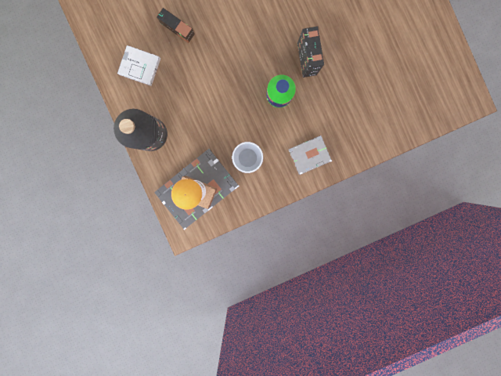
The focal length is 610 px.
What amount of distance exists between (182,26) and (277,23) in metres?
0.25

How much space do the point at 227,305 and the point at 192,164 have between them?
0.83 metres

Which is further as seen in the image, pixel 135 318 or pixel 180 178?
pixel 135 318

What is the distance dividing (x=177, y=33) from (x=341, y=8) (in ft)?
1.40

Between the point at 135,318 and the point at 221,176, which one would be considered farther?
the point at 135,318

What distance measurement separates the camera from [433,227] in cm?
203.7

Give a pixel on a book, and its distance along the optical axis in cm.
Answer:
(204, 173), 156.7 cm

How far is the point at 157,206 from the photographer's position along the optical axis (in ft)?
5.24

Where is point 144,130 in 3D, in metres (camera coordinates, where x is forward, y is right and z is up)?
(1.332, -0.230, 0.125)

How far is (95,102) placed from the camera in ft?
7.26

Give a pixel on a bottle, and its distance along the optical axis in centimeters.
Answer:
[139, 130], 131.9 centimeters

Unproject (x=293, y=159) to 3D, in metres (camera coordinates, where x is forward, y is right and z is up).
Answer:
(1.565, 0.111, 0.073)

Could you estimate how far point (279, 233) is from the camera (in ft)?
7.31

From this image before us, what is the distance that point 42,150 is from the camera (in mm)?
2220

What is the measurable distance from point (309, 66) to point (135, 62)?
453mm

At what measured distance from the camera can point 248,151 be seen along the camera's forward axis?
1.59m

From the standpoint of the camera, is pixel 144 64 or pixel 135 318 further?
pixel 135 318

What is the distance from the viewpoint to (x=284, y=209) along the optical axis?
2226mm

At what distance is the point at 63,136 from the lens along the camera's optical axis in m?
2.22
